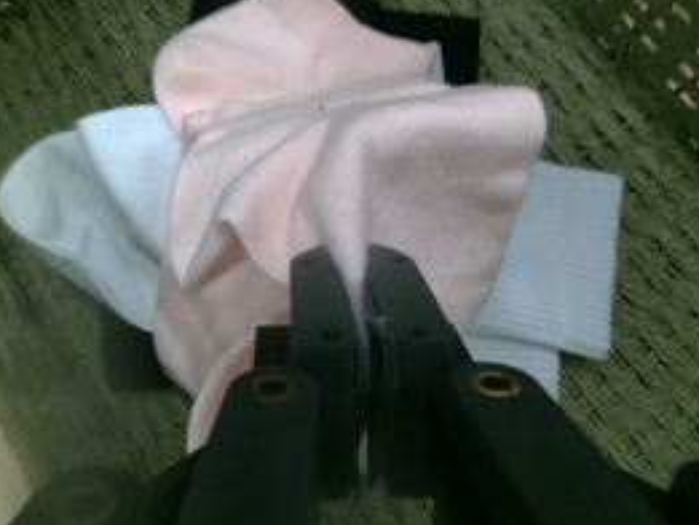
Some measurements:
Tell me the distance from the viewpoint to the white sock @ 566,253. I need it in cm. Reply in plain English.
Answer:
The depth of the white sock @ 566,253 is 21.9 cm.
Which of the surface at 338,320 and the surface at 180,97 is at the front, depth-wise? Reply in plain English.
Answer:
Depth-wise, of the surface at 338,320 and the surface at 180,97, the nearer is the surface at 338,320.
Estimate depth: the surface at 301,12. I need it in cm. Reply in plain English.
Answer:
The camera is separated from the surface at 301,12 by 20.7 cm.
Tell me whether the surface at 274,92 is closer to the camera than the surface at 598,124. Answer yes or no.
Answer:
yes
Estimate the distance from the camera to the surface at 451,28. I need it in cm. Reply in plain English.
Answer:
The image puts the surface at 451,28 at a depth of 23.3 cm.
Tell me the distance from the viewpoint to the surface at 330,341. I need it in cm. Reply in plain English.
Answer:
The distance between the camera and the surface at 330,341 comes out to 8.2 cm.
